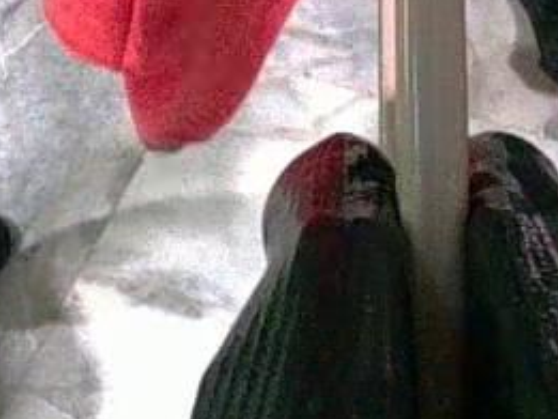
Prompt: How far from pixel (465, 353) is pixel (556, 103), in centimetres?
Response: It's about 94.7cm.

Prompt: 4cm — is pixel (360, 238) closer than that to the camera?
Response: no

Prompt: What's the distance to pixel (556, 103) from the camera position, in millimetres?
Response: Depth: 959mm.

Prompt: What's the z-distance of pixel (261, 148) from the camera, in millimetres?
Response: 906mm from the camera.

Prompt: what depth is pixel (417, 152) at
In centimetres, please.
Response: Estimated at 7.9cm.

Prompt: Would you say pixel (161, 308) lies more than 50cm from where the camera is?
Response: yes

